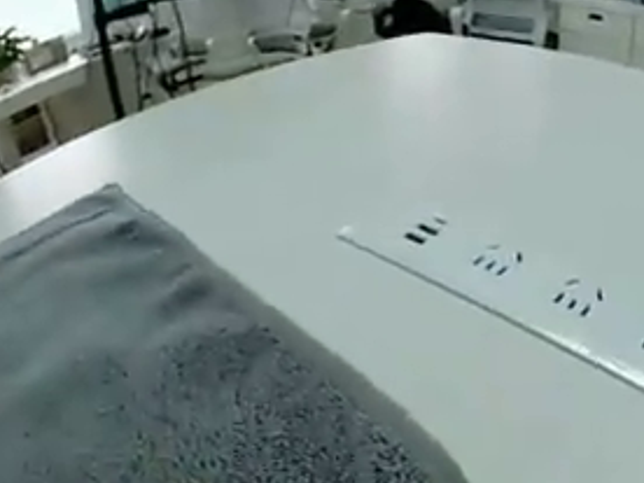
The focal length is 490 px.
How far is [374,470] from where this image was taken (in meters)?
0.12

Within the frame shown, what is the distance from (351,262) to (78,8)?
4.80 meters

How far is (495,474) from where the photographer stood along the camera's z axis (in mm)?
125

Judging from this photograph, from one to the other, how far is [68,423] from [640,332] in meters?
0.22

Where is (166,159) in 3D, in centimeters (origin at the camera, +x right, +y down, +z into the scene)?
(-13.1, -7.2, 40.5)

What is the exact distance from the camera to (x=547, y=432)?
134mm

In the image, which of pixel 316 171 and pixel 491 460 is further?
pixel 316 171

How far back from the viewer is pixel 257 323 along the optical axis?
183 mm

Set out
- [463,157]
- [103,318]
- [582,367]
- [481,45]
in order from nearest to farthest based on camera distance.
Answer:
[582,367] → [103,318] → [463,157] → [481,45]

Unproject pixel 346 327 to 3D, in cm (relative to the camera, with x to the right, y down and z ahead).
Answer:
(1.0, 3.3, 19.1)

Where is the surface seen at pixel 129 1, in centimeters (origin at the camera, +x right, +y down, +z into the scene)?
(-66.4, -85.1, 148.2)

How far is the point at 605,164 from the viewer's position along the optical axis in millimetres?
300

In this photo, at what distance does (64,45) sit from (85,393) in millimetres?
3028

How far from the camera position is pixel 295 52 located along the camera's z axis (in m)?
3.00

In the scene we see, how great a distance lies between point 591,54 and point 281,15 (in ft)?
6.44

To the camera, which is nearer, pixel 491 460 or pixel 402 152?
pixel 491 460

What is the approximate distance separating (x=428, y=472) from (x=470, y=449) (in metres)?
0.03

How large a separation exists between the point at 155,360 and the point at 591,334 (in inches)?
6.52

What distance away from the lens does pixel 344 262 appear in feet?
0.76

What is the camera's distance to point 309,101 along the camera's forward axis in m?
0.49

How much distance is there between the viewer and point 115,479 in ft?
0.43

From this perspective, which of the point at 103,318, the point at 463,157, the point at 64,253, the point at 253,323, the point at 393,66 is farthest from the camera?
the point at 393,66
